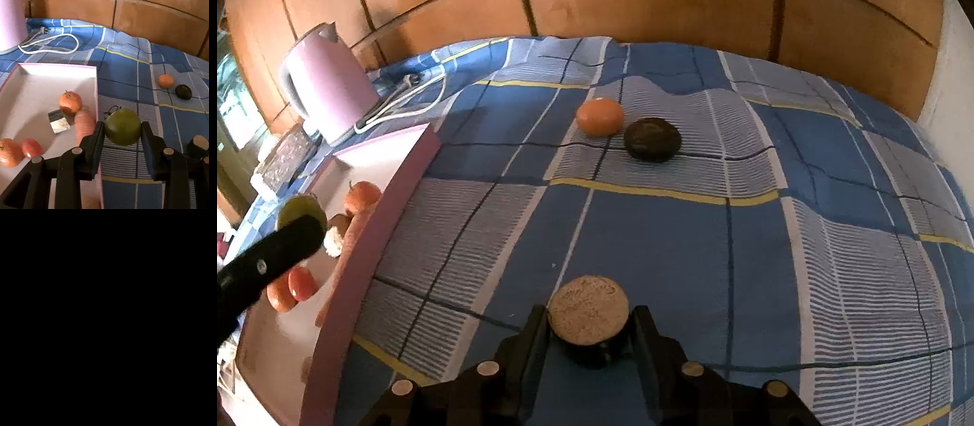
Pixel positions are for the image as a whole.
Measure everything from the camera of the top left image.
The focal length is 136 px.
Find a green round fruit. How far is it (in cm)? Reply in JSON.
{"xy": [122, 126], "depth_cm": 10.5}
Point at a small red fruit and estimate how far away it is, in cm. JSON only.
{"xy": [32, 148], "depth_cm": 13.0}
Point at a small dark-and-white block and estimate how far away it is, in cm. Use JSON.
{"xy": [58, 121], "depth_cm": 16.6}
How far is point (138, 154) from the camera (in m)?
0.18
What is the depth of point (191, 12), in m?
0.41
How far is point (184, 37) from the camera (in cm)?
47.8
